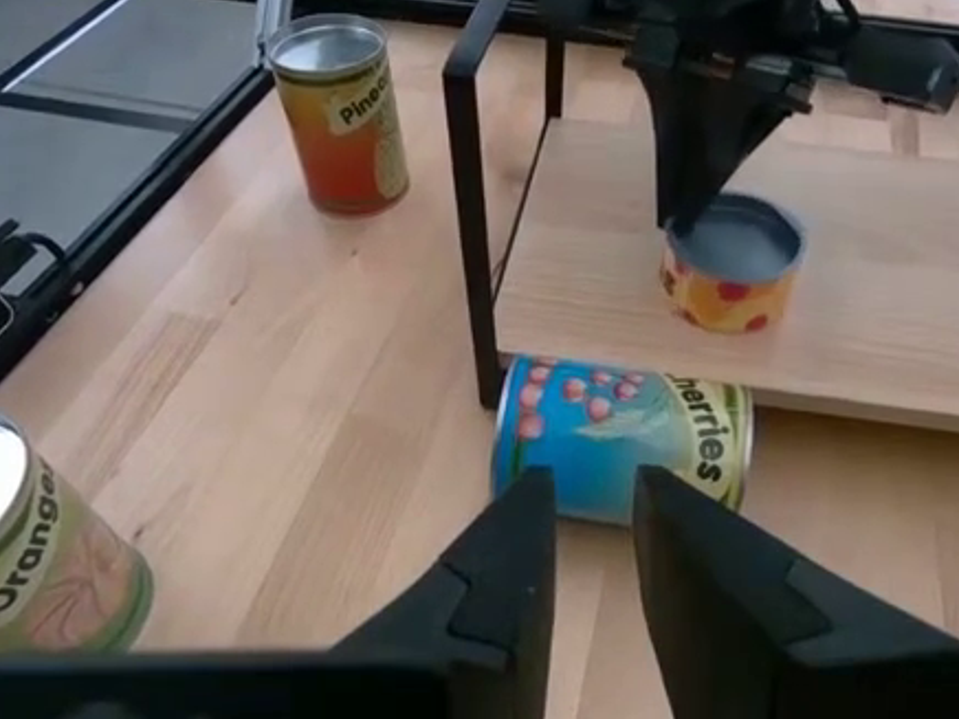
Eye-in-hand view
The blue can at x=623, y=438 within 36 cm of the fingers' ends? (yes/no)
yes
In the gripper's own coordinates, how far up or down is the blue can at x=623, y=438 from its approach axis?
down by 6.0 cm
